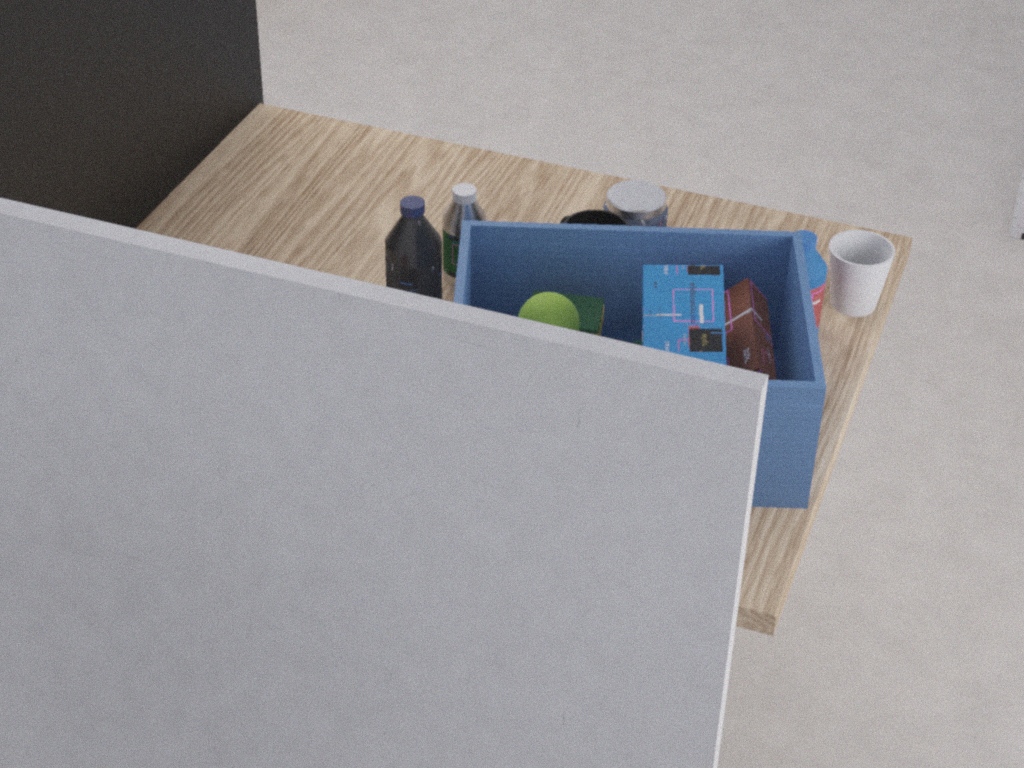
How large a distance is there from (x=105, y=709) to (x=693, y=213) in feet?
3.558

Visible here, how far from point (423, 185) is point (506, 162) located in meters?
0.133

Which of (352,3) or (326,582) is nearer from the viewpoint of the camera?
(326,582)

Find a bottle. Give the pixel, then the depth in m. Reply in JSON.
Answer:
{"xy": [414, 252], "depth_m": 2.166}

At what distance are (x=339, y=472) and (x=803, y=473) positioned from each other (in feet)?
2.154

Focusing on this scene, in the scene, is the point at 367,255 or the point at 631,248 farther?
the point at 367,255

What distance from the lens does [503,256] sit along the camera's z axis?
2.165m

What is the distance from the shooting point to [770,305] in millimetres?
2195

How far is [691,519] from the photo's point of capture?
55.23 inches

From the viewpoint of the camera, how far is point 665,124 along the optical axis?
13.192 ft

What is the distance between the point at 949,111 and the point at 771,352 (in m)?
2.220

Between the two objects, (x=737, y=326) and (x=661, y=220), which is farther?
(x=661, y=220)

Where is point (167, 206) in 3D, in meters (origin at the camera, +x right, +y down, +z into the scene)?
(-0.470, -0.242, 2.476)

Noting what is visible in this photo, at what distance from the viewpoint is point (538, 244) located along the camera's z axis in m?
2.153

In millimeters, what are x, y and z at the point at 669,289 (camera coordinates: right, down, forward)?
(175, -105, 2017)

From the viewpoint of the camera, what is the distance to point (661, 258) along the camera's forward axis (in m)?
2.159

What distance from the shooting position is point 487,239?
84.69 inches

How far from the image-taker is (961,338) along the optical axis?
3.405 metres
